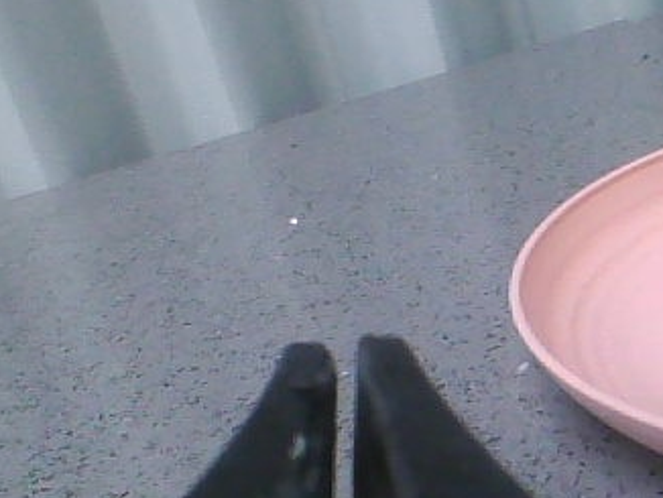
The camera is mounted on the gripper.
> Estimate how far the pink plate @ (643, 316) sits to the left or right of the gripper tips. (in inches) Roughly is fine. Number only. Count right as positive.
4
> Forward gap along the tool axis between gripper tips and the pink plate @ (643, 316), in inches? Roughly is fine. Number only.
7
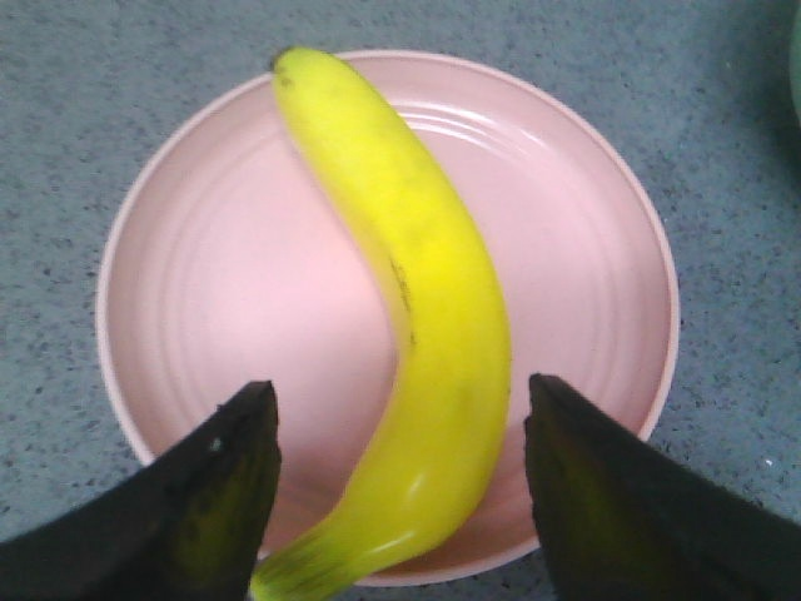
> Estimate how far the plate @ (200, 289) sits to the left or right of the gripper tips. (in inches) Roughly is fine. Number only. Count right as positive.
-3
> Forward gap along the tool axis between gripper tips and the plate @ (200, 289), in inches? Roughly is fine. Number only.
5
